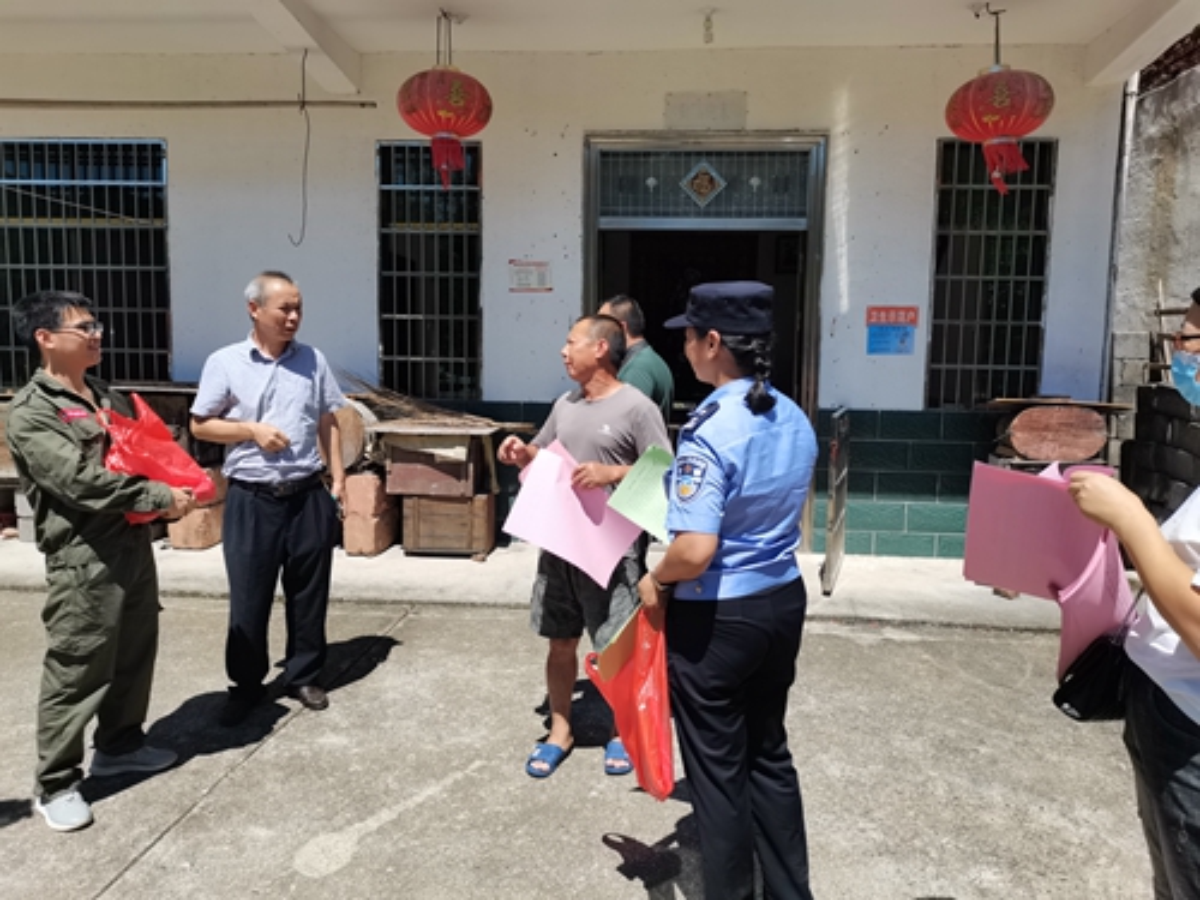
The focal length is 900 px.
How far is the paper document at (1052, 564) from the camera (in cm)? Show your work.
Edge pixels: (1055, 465), (1056, 678)
Real span ≈ 39.9 cm
Apparent span = √((1056 - 1055)² + (678 - 465)²) = 213 px
Depth = focal length × real span / apparent span = 900 × 39.9 / 213 = 168.6 cm
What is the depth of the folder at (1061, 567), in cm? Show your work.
Edge pixels: (1055, 465), (1056, 679)
Real span ≈ 40.3 cm
Apparent span = √((1056 - 1055)² + (679 - 465)²) = 214 px
Depth = focal length × real span / apparent span = 900 × 40.3 / 214 = 169.5 cm
